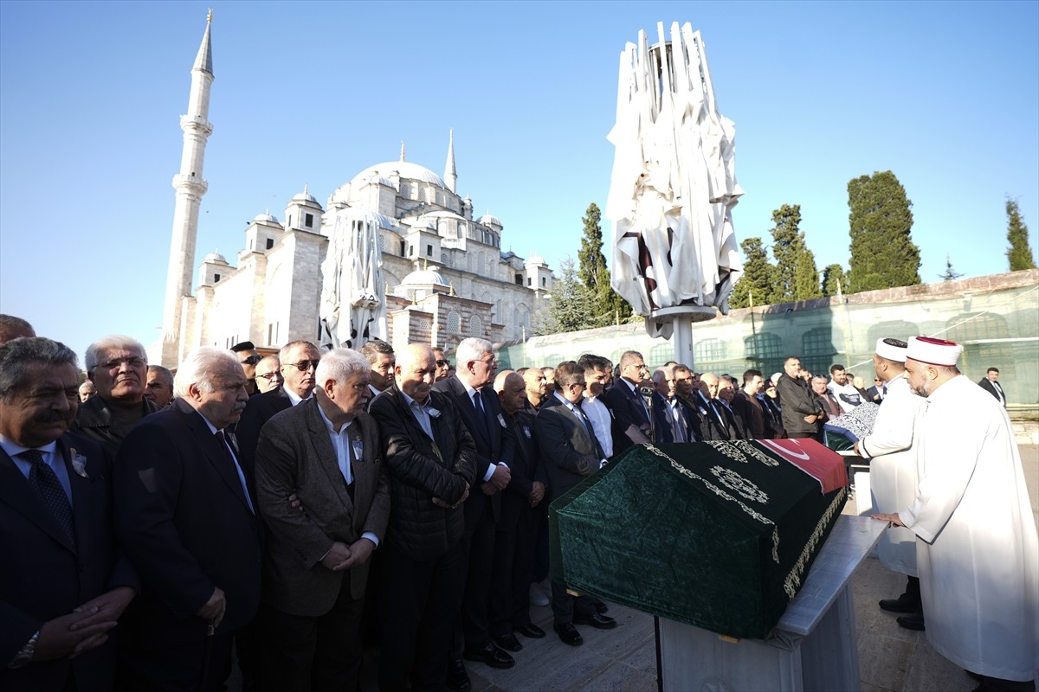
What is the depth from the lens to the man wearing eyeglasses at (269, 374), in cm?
424.6
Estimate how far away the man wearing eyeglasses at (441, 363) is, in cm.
583.2
